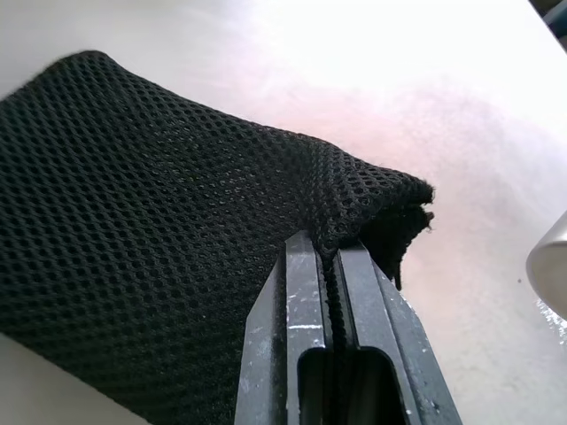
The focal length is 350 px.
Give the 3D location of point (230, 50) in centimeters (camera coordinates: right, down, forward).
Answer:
(-2.9, -9.1, 19.3)

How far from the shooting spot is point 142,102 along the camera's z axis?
0.377 ft

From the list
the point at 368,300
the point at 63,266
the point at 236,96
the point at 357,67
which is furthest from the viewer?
the point at 357,67

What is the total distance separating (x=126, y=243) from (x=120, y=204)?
0.012 m

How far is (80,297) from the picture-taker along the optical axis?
0.287 feet

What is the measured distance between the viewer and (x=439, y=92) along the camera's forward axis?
0.285 metres

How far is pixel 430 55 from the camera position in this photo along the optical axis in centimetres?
30.4

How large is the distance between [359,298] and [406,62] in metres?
0.271

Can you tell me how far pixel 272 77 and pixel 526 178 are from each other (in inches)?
9.27

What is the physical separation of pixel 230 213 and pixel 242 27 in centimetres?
14.9

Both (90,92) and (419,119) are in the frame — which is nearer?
(90,92)

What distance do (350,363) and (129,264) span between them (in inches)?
2.50

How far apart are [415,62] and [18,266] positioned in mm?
300

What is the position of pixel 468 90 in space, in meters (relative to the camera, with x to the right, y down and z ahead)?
(0.166, -0.111, 0.309)

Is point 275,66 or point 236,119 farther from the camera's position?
point 275,66

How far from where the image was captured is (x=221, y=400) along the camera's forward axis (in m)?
0.081

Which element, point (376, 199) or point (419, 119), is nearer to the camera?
point (376, 199)

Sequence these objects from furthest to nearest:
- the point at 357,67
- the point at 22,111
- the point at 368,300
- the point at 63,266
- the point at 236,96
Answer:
1. the point at 357,67
2. the point at 236,96
3. the point at 22,111
4. the point at 63,266
5. the point at 368,300

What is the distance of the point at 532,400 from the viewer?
18.8cm

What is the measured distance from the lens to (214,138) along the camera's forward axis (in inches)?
4.64

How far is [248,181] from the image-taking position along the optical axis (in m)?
0.113

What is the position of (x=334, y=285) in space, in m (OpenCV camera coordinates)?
(0.010, 0.014, 0.069)

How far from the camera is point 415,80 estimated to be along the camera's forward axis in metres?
0.275
